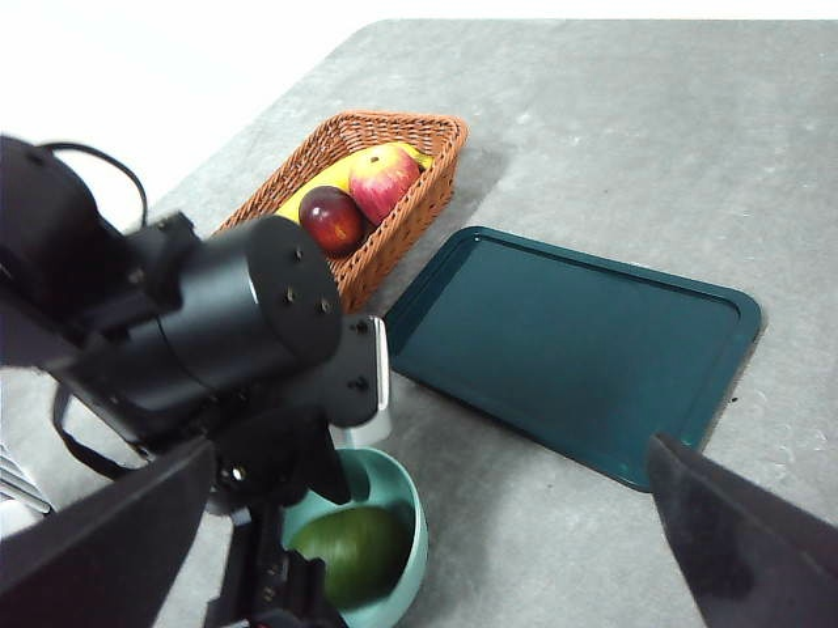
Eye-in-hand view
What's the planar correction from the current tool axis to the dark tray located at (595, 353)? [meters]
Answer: 0.119 m to the right, 0.109 m down
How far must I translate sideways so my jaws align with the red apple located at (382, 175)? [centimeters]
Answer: 4.2 cm to the left
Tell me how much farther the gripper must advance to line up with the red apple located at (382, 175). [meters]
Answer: 0.442 m
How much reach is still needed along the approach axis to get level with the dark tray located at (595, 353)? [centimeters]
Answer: 28.0 cm
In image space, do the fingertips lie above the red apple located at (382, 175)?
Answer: no
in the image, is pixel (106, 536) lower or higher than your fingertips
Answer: lower
